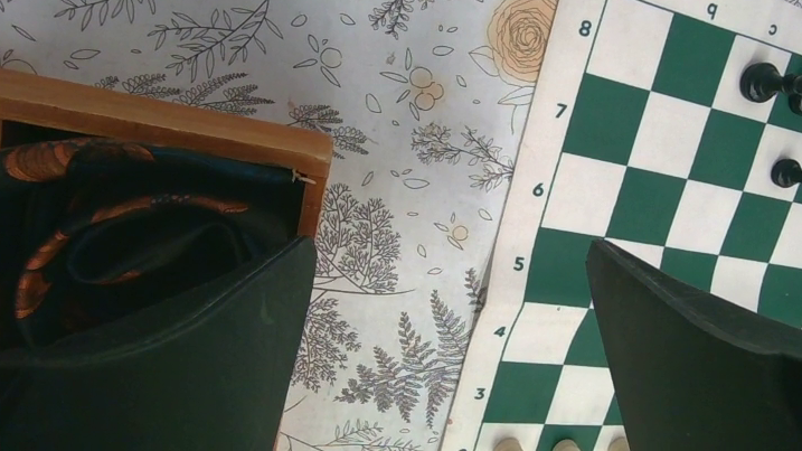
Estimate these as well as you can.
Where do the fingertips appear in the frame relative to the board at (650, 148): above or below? In the frame, the fingertips are below the board at (650, 148).
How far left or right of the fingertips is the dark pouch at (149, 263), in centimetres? 9.1cm to the left.
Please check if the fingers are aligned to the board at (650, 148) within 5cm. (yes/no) no
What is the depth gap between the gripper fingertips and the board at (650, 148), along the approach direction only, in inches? 3.3in from the fingertips.
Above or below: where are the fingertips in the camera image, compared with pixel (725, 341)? The fingertips appear above pixel (725, 341) in the camera image.
